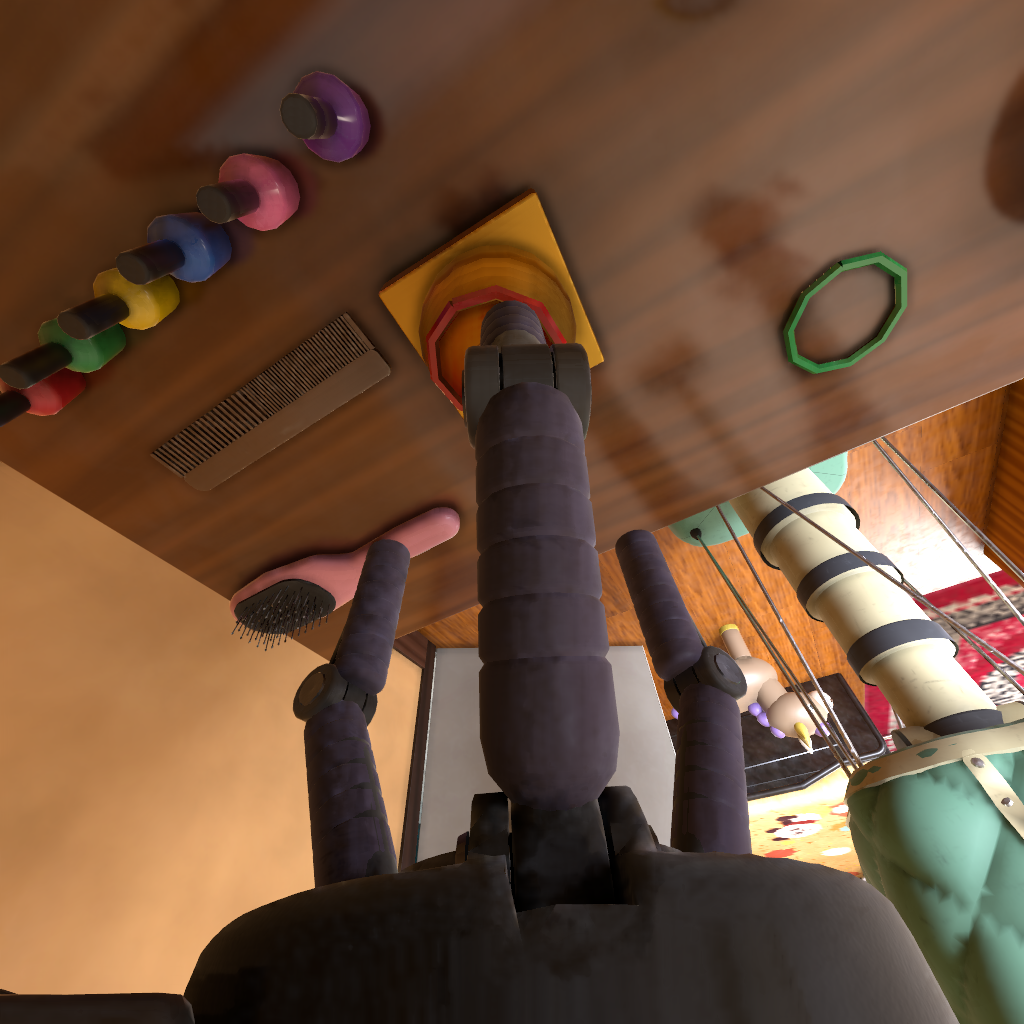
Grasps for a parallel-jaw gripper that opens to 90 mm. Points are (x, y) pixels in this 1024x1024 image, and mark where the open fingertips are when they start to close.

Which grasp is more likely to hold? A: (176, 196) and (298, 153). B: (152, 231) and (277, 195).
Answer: A

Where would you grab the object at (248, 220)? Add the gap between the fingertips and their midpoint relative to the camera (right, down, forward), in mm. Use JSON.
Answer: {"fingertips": [[226, 144], [272, 240]], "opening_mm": 34, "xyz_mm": [-110, -133, 188]}

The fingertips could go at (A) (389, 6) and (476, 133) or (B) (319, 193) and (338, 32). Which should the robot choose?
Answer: B

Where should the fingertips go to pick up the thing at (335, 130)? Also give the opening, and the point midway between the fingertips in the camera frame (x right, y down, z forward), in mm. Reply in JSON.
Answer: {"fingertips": [[317, 54], [336, 172]], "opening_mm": 34, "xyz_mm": [-71, -153, 173]}

